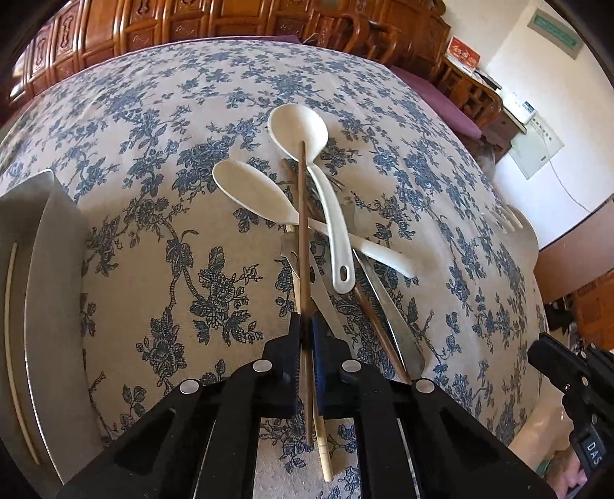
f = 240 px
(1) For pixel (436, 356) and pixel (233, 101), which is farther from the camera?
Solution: Farther: pixel (233, 101)
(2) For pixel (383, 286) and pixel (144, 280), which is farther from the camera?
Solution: Farther: pixel (383, 286)
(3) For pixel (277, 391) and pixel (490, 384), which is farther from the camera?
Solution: Farther: pixel (490, 384)
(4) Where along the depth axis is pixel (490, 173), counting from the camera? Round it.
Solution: I'd estimate 120 cm.
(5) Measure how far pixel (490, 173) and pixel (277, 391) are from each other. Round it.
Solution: The distance is about 184 cm.
